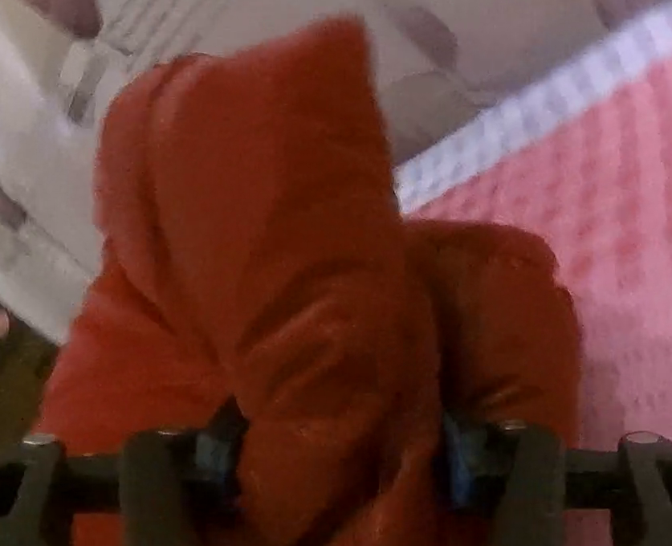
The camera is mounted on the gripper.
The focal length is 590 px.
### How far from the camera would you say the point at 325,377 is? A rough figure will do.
Around 9 centimetres.

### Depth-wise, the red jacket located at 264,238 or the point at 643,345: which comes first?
The red jacket located at 264,238 is nearer.

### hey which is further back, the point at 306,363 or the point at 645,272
Probably the point at 645,272.

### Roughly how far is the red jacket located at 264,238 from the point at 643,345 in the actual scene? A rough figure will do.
It comes to 16 centimetres.

